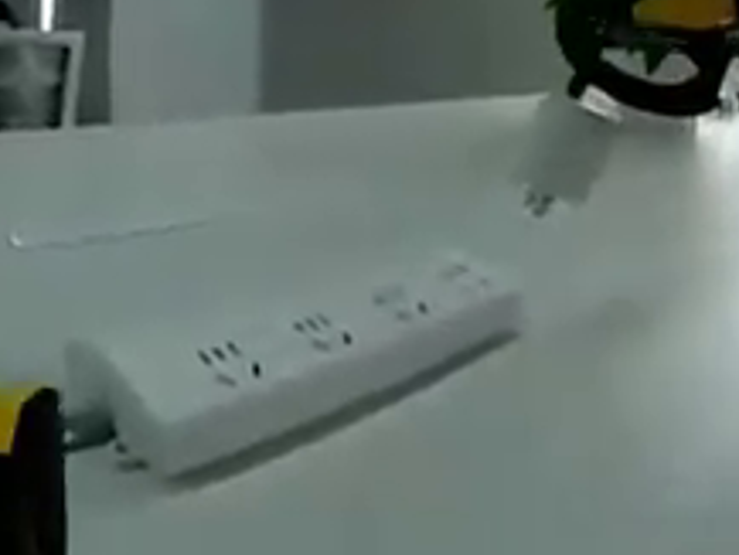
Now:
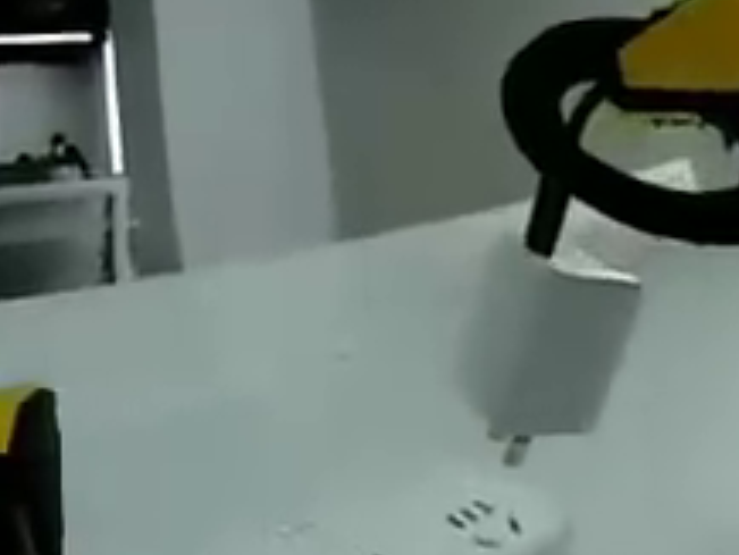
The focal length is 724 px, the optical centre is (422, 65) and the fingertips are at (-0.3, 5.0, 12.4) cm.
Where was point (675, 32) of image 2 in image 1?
out of view
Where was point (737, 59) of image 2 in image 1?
[695, 13]
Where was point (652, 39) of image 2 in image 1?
out of view
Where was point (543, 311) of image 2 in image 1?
[567, 131]
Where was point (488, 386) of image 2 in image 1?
[528, 167]
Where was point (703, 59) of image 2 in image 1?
[678, 10]
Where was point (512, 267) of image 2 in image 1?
[555, 106]
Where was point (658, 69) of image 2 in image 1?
[654, 14]
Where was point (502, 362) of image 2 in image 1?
[538, 156]
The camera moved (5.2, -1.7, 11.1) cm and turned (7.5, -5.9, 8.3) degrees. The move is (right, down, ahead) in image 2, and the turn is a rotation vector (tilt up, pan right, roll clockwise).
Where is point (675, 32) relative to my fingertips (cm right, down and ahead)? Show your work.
Match in image 1: out of view, so can't triangulate
Depth by eye ≈ 15.7 cm
Right of the camera ≈ 5.7 cm
Down from the camera ≈ -0.7 cm
Offset = (right, down, depth) − fingertips = (5.7, -0.7, 15.7) − (-0.3, 5.0, 12.4) = (6.0, -5.7, 3.3) cm
Between the fingers? no
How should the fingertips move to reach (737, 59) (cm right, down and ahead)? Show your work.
Match in image 1: (695, 13)
Lens distortion: too large to triangulate
Depth by eye ≈ 15.0 cm
Right of the camera ≈ 7.0 cm
Down from the camera ≈ -0.1 cm
Offset = (right, down, depth) − fingertips = (7.0, -0.1, 15.0) − (-0.3, 5.0, 12.4) = (7.3, -5.1, 2.6) cm
Between the fingers? no
